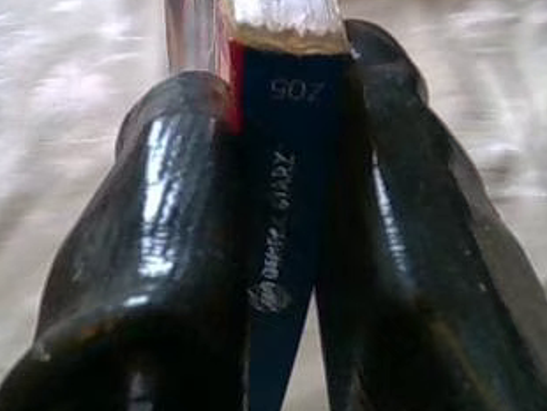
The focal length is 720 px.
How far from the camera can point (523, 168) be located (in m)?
0.54

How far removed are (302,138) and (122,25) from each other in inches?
27.67

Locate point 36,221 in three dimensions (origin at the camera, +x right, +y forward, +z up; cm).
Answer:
(-19.2, 56.4, -1.3)

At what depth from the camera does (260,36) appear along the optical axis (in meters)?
0.07

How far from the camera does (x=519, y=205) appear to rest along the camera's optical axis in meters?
0.51

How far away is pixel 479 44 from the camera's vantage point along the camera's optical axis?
2.101ft

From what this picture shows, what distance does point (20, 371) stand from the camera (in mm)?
66

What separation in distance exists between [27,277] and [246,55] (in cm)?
49.9

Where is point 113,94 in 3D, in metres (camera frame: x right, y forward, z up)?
(-0.152, 0.657, 0.105)

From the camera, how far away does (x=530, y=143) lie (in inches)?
21.68

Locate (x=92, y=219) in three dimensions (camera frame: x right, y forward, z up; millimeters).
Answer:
(-17, 64, -1)

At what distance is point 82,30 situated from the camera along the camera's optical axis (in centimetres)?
73.4

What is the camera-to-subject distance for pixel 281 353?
9.6cm

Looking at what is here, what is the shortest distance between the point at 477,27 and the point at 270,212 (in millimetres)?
633

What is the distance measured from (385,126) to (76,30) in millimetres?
725

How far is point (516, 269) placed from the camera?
67mm
